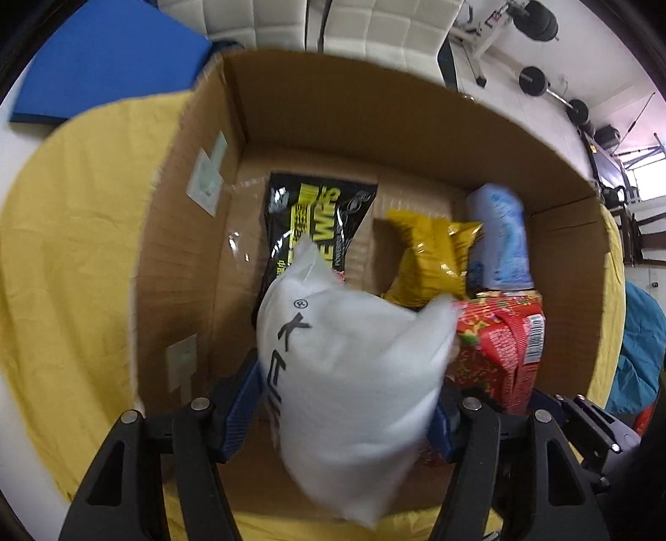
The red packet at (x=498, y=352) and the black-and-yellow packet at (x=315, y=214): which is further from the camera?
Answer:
black-and-yellow packet
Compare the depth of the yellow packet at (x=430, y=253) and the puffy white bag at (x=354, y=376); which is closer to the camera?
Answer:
puffy white bag
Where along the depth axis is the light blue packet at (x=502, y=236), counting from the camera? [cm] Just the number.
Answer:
18.2
